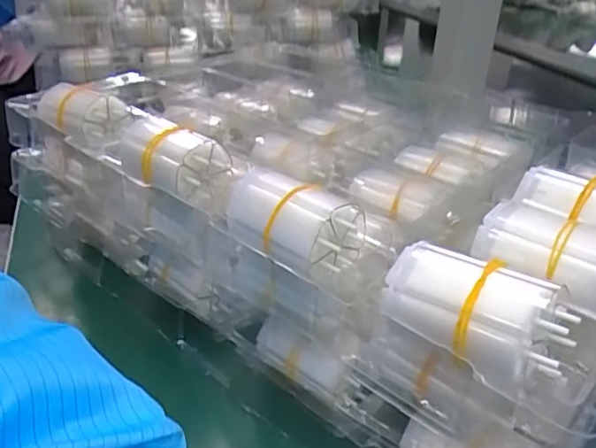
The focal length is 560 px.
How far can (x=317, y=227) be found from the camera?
240 millimetres

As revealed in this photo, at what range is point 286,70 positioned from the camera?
0.545m

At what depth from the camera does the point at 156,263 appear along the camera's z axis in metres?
0.363

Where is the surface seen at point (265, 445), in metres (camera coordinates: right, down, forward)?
(-0.016, 0.111, 0.283)

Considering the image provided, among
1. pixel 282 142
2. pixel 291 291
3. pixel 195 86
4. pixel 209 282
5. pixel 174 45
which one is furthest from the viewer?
pixel 174 45

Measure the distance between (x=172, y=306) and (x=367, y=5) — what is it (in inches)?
20.18

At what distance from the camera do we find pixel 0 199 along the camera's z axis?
1.181 meters

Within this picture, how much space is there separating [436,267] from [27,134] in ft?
1.042

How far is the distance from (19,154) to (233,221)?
21.6 cm

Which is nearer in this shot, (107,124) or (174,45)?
(107,124)

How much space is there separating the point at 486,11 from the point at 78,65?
456mm

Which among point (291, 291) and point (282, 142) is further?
point (282, 142)

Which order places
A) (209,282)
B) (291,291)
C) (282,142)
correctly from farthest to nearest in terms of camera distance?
1. (282,142)
2. (209,282)
3. (291,291)

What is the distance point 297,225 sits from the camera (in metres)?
0.249

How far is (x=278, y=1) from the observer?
2.233 ft

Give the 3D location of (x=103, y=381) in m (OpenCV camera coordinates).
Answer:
(-0.078, 0.063, 0.226)

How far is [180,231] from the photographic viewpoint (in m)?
0.312

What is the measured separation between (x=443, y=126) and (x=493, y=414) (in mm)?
277

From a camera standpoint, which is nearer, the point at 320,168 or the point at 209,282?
the point at 209,282

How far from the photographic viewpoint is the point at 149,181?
30.2 centimetres

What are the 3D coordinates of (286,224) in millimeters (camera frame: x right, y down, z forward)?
(-5, 0, 253)

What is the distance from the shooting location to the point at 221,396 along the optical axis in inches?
12.10

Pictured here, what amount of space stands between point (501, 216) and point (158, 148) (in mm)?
180
